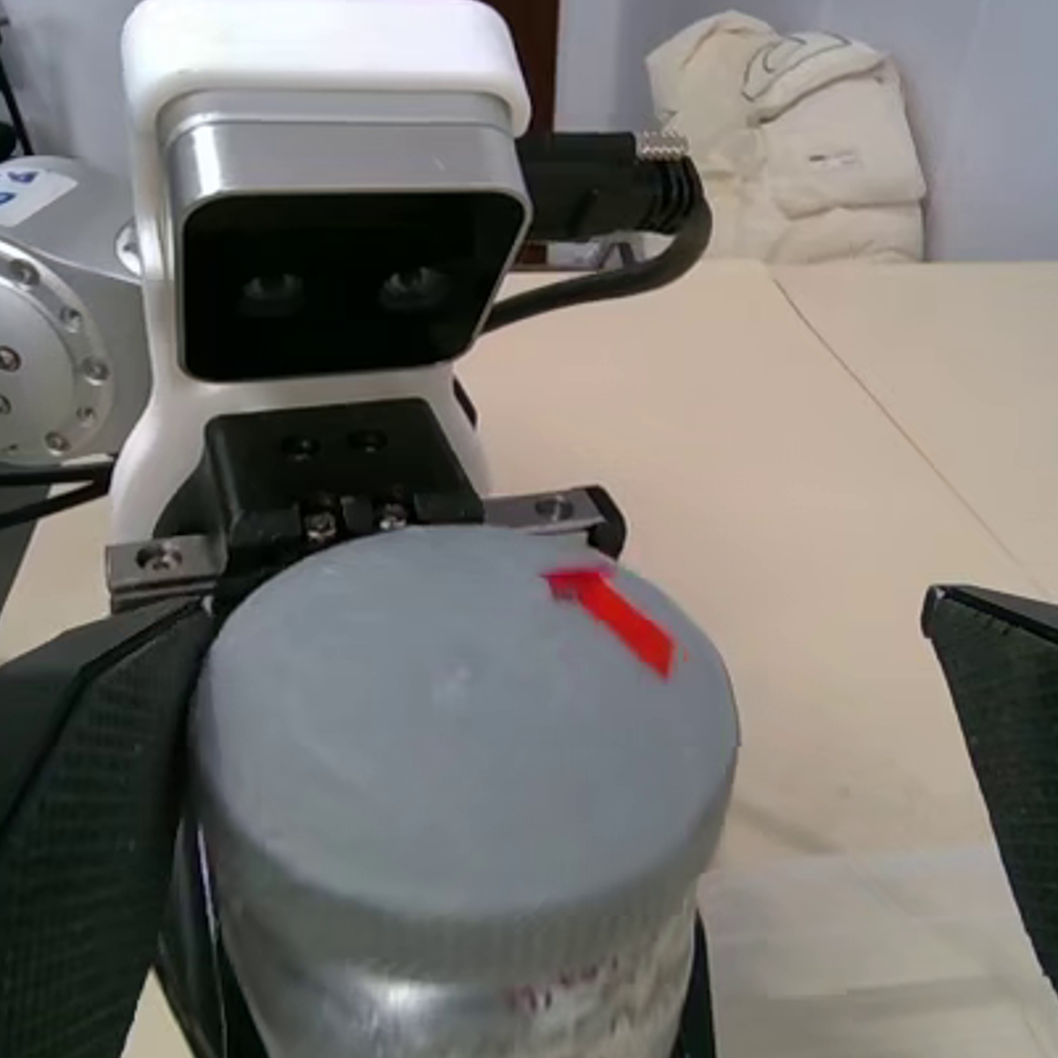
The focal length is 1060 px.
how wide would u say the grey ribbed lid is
About 45 millimeters.
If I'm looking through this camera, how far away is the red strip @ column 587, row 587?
About 100 millimeters.
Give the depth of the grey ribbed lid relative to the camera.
About 82 millimeters.
